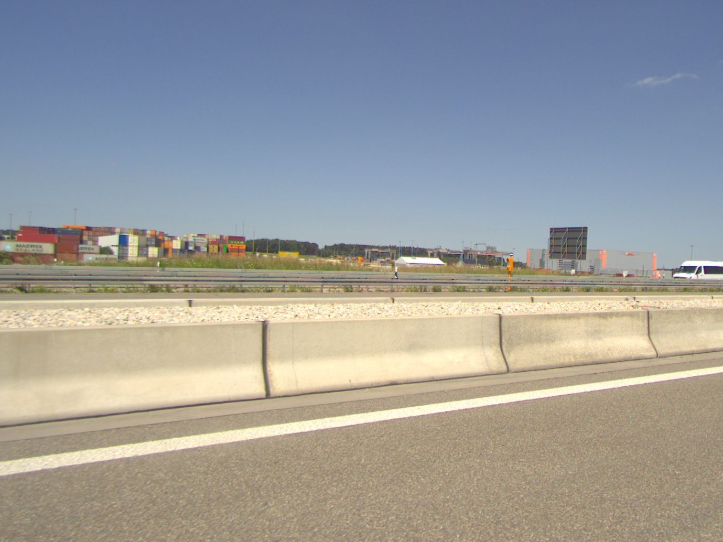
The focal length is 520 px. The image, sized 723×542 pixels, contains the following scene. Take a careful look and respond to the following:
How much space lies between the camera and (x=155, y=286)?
24.0 metres

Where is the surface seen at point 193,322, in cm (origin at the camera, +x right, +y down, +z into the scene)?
(-177, 53, 569)

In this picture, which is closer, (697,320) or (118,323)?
(118,323)

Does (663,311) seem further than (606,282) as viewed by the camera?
No

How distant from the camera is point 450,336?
23.5 ft

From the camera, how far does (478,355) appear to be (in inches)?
287

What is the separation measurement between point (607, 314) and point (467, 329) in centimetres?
302

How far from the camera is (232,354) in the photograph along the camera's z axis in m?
5.84

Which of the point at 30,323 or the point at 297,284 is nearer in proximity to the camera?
the point at 30,323

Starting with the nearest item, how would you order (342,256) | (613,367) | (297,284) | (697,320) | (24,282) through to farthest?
(613,367)
(697,320)
(24,282)
(297,284)
(342,256)

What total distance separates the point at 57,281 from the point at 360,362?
2154 centimetres

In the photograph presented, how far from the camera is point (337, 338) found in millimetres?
6378

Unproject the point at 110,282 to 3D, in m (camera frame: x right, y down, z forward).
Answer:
(-10.99, 0.48, 23.81)

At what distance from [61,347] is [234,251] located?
116ft

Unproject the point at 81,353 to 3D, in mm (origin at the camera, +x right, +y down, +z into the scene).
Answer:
(-2685, 764, 5242)

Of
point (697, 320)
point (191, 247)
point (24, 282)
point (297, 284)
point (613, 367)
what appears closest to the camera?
point (613, 367)

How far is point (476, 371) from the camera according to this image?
711cm

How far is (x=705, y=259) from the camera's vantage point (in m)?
48.6

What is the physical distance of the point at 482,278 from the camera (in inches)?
1202

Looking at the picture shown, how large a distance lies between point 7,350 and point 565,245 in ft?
179

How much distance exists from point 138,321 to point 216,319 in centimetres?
76

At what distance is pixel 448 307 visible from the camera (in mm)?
8258

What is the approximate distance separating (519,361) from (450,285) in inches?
917
